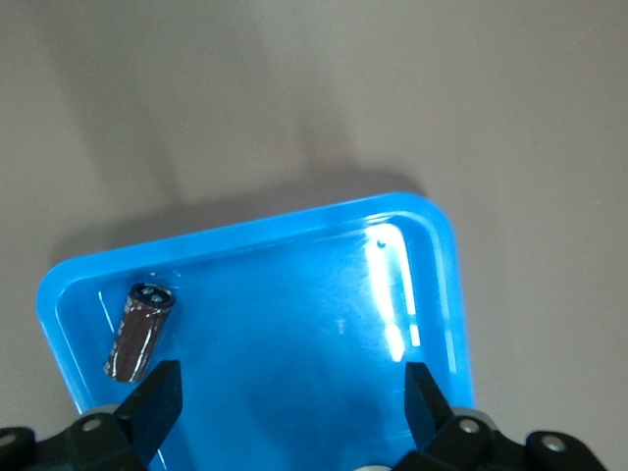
Could you estimate how far the electrolytic capacitor at [141, 331] is from the camera, in centimetres?
23.9

In three-dimensional space, how far apart are the point at [586, 287] and the electrolytic capacitor at [141, 331], in centimetres?
30.3

For this image, determine the depth of the point at [27, 74]. (in centimetres)
22.9

For this image, is the point at [90, 35] less than 9 centimetres away from the camera?
Nope.

What's the distance to the point at [217, 429] from the camera position, in centimetres?
28.9

Depth to the point at [586, 287], please. (in centimetres)
26.6

